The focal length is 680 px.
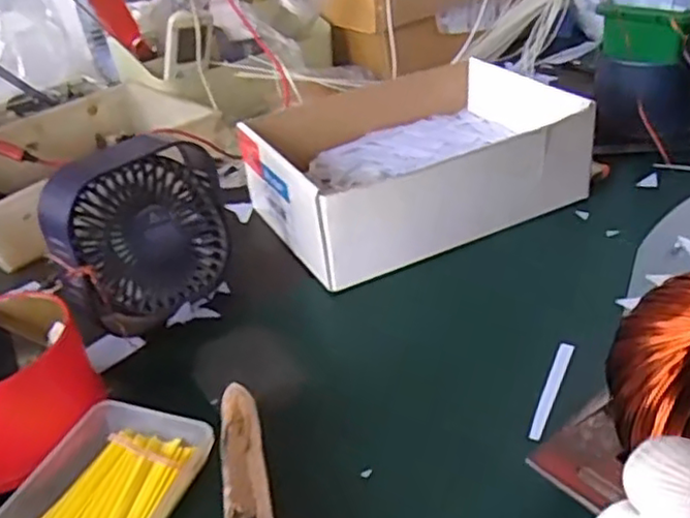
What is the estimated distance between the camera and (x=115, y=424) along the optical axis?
0.387 metres

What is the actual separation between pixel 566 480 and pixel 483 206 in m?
0.254

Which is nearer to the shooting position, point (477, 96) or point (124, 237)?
point (124, 237)

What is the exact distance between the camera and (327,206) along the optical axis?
1.478 ft

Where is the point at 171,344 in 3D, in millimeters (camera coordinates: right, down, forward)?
(-118, 58, 465)

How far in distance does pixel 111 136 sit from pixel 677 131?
0.560 metres

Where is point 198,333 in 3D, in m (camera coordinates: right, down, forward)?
(-0.102, 0.052, 0.476)

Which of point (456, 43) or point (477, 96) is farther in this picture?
point (456, 43)

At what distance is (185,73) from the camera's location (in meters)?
0.717

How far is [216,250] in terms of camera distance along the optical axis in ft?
1.620

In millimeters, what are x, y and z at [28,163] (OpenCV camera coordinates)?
(-299, -90, 647)

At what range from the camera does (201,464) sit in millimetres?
353

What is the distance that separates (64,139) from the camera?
27.80 inches

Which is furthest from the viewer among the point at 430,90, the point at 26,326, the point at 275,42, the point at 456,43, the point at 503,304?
the point at 456,43

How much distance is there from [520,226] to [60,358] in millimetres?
346

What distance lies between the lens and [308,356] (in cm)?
44.0

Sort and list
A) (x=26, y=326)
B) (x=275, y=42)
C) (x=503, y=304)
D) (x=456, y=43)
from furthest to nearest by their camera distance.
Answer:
(x=456, y=43)
(x=275, y=42)
(x=503, y=304)
(x=26, y=326)

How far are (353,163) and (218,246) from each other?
15.4 centimetres

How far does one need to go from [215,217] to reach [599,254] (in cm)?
28.7

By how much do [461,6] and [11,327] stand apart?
0.654 m

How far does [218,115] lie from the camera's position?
2.167 feet

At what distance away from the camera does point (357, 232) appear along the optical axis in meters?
0.475

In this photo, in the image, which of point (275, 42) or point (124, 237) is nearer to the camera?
point (124, 237)
